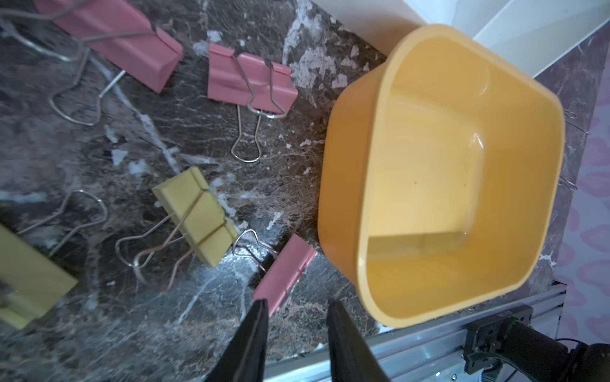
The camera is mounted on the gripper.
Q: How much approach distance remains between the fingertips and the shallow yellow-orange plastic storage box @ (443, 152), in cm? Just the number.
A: 15.5
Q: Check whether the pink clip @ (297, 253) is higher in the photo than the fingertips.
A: yes
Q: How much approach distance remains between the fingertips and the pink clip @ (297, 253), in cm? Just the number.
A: 5.4
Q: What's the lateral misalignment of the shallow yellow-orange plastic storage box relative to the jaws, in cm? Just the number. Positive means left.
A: -15.4
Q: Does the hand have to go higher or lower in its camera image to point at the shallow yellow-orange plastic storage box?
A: up
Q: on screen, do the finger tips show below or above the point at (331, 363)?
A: above
